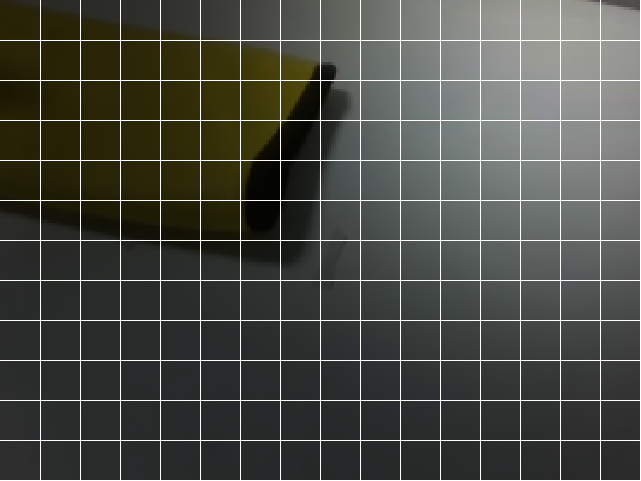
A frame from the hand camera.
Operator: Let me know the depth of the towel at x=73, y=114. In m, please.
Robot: 0.500
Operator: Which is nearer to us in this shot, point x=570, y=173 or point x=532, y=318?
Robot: point x=532, y=318
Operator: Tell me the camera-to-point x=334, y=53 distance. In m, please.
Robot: 0.590
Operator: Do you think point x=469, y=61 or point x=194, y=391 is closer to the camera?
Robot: point x=194, y=391
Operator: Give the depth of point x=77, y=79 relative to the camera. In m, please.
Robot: 0.524
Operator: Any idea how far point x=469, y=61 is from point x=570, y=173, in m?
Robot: 0.130
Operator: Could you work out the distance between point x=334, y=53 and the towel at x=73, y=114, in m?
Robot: 0.208
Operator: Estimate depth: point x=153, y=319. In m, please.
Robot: 0.419
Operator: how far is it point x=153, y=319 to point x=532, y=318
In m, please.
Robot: 0.213
